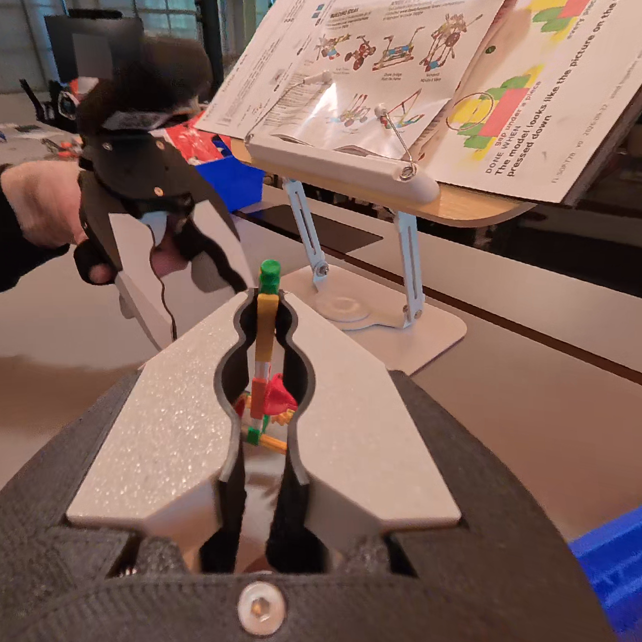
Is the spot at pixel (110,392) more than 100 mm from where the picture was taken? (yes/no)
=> no
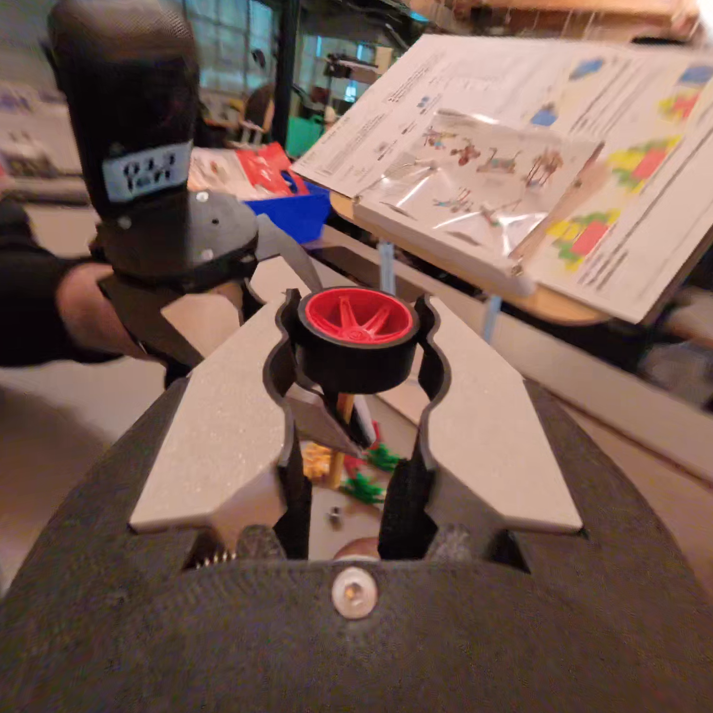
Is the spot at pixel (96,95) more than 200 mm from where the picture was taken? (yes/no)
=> no
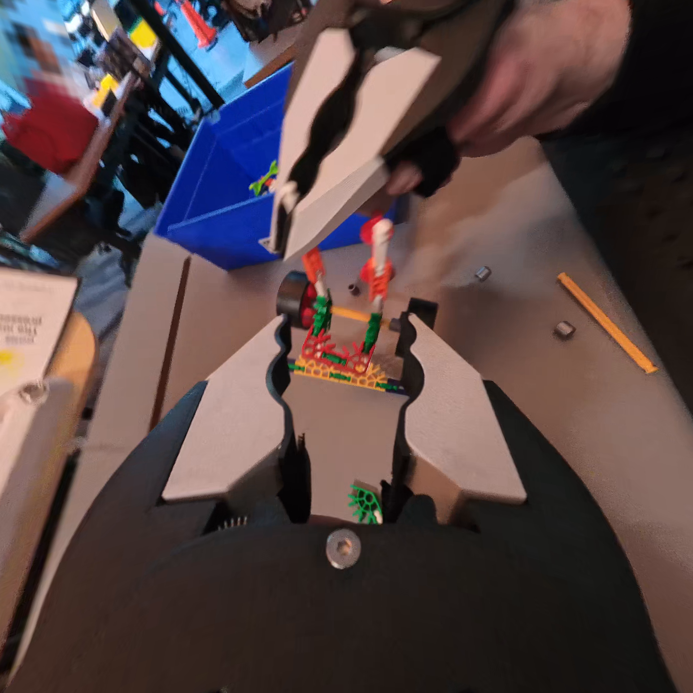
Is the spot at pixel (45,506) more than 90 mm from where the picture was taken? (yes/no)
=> yes
